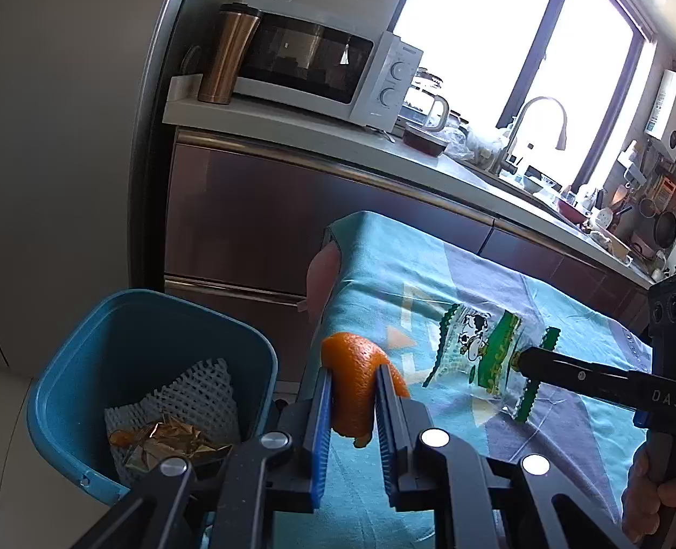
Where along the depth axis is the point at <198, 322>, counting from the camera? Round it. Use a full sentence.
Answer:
Along the camera's viewing axis, the point at <198, 322> is 30 cm out.
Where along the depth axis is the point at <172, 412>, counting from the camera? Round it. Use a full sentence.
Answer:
Along the camera's viewing axis, the point at <172, 412> is 29 cm out.
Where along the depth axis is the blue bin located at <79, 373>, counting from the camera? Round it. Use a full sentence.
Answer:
Along the camera's viewing axis, the blue bin located at <79, 373> is 22 cm out.
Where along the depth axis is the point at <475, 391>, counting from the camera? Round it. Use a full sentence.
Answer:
Along the camera's viewing axis, the point at <475, 391> is 25 cm out.
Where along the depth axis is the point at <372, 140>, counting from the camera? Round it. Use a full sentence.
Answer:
Along the camera's viewing axis, the point at <372, 140> is 66 cm out.
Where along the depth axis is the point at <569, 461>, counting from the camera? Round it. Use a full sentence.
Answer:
Along the camera's viewing axis, the point at <569, 461> is 21 cm out.
